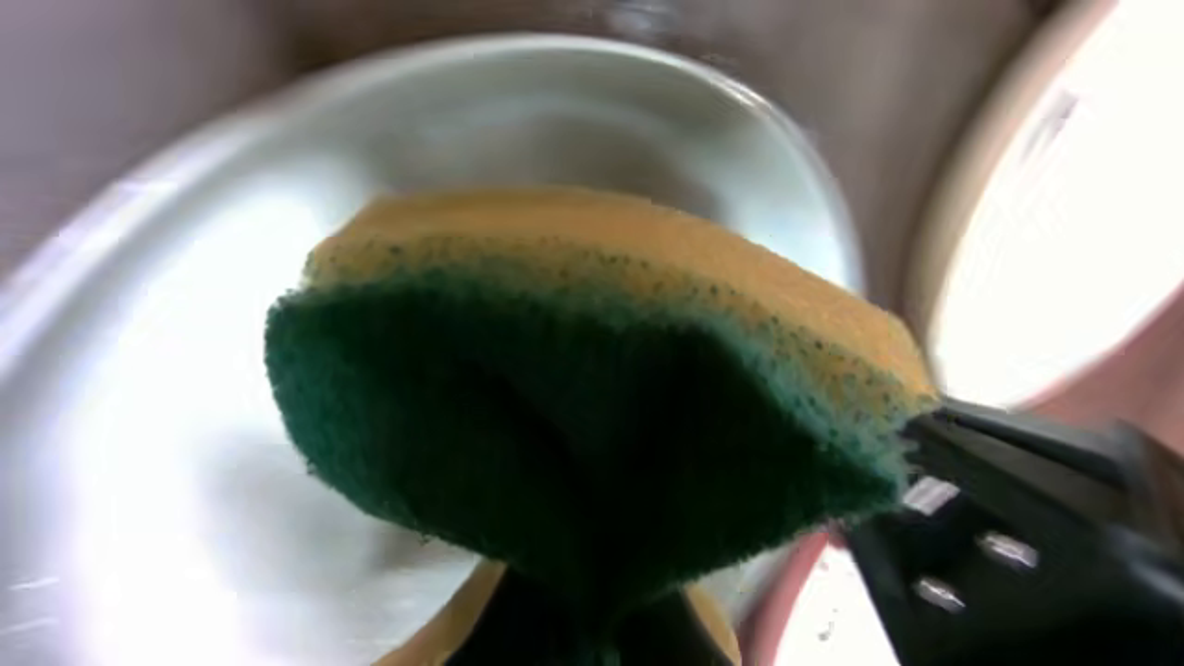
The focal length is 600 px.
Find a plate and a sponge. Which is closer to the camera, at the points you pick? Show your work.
Plate: at (167, 465), depth ≈ 9.6 cm
Sponge: at (594, 389), depth ≈ 6.5 cm
Compare the depths: 6.5 < 9.6
Answer: sponge
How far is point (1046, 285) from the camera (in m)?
0.251
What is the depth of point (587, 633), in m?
0.071
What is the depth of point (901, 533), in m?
0.150
